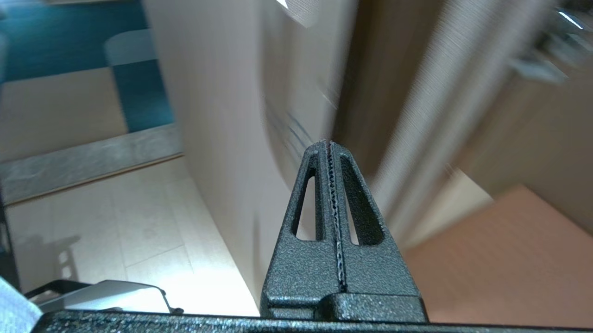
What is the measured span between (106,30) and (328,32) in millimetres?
2575

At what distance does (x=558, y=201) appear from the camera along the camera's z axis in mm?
633

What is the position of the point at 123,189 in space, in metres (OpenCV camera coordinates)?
(-0.718, 0.087, 1.231)

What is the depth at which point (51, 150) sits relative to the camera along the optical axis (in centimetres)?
134.3

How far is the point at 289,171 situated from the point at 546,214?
60.4 cm

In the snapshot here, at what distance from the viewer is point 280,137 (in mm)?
340

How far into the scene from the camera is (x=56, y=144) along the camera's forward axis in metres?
1.372

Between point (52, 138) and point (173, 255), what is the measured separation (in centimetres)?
90.2

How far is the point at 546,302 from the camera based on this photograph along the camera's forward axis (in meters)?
0.499

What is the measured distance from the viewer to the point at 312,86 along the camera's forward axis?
0.250m

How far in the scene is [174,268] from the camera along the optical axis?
3.367 feet

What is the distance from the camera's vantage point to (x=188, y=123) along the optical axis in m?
0.881

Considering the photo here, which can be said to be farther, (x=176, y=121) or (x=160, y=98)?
(x=160, y=98)

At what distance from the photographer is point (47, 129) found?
56.50 inches

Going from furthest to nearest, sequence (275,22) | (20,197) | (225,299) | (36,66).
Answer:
1. (36,66)
2. (20,197)
3. (225,299)
4. (275,22)

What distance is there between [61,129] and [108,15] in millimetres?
1388

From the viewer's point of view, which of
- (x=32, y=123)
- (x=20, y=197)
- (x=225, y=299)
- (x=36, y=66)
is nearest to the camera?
(x=225, y=299)

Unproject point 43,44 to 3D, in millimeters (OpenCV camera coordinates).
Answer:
(-1671, -817, 1963)

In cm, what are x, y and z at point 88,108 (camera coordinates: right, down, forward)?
(-109.5, -31.5, 156.2)

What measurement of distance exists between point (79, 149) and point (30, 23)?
1.547 meters

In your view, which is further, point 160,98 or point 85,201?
point 160,98

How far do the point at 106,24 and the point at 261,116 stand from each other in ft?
8.321

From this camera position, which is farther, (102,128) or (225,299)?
(102,128)
